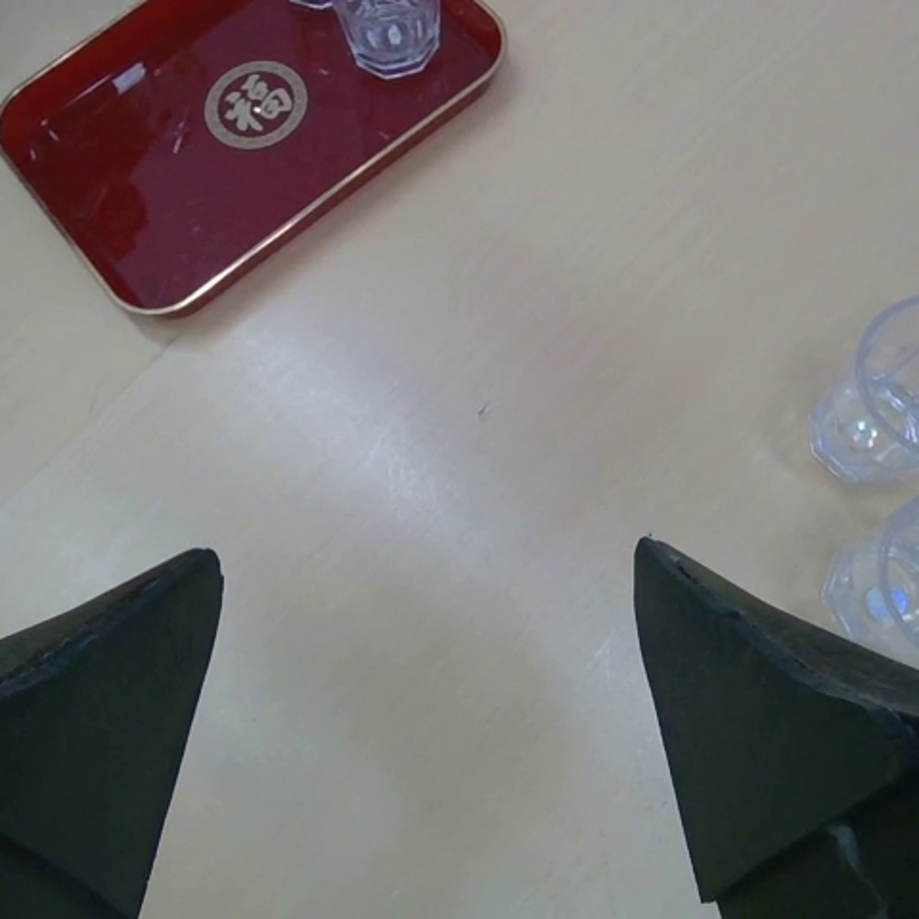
[request] Looking at the image, how far left or right of the fingertips is the tray at [173, 182]?
a. 13.8cm left b. 13.8cm right
[reply] a
[request] how far away is the gold emblem at [259, 100] from the camera in this shot
a. 39.9cm b. 24.0cm
[reply] a
[request] is the gripper right of the gold emblem at [259, 100]
a. No b. Yes
[reply] b
[request] How far does the hand need to go straight ahead to be even with the tray at [173, 182]?
a. 10.9cm b. 45.4cm c. 17.6cm d. 28.2cm
[reply] d
